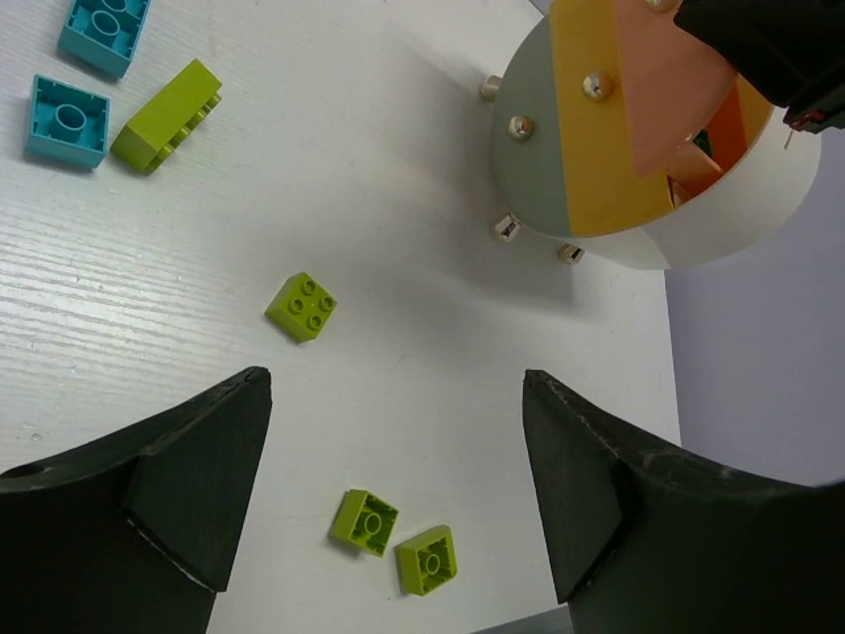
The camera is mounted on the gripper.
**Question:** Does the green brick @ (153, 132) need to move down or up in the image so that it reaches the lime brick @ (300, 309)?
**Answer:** down

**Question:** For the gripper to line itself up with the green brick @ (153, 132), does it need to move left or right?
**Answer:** left

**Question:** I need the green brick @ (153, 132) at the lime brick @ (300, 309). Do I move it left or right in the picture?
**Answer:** right

